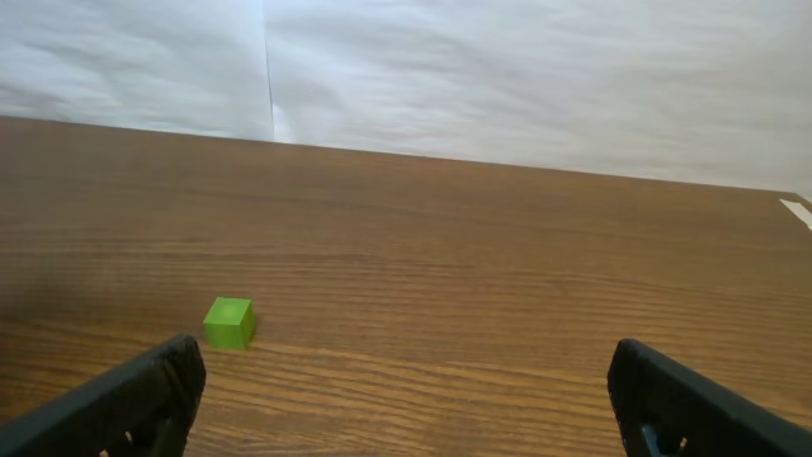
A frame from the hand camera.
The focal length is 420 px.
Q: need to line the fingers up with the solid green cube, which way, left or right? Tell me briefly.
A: Left for the solid green cube.
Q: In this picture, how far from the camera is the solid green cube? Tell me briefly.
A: Maybe 29.7 centimetres.
